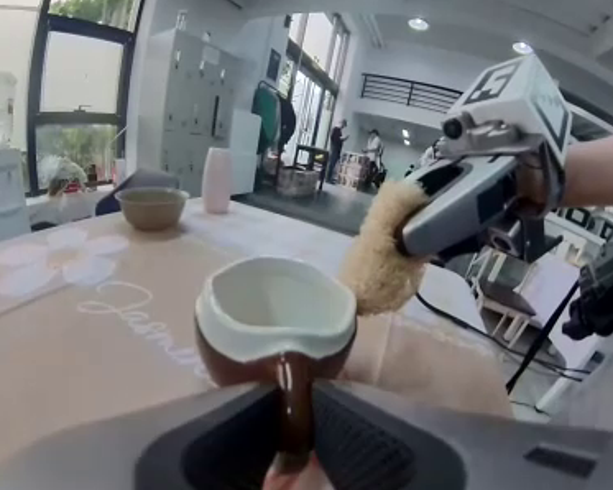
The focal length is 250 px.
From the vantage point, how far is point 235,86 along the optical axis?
95.69 inches

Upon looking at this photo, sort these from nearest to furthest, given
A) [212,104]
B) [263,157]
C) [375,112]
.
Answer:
[212,104] → [263,157] → [375,112]

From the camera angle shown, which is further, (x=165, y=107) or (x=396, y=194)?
(x=165, y=107)

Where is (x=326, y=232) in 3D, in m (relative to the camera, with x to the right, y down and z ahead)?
(0.040, -0.025, 0.504)

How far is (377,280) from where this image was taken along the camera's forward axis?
0.15 meters

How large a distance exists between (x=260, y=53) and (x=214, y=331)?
3705mm

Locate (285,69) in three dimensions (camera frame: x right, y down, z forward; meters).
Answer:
(-0.313, -2.771, 3.480)

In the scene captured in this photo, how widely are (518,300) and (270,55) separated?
3.84 m

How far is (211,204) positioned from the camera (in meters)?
0.47

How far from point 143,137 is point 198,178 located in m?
0.67

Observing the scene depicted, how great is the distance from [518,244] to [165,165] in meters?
2.46

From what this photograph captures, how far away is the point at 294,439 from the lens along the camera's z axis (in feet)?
0.29

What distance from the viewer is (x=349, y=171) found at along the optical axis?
4251mm

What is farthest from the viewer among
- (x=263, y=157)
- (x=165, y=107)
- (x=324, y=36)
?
(x=324, y=36)

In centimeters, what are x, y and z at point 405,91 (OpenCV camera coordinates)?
(196.7, -306.9, 437.6)

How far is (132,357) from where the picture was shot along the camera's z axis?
0.14m

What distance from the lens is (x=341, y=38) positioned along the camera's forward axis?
13.952 ft

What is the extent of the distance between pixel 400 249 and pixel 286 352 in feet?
0.31

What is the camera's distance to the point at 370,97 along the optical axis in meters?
4.65

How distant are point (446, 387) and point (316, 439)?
0.482 ft

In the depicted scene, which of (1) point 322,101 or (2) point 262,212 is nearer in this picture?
(2) point 262,212

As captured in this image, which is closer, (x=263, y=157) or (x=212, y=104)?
(x=212, y=104)

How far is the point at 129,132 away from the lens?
207.3 centimetres
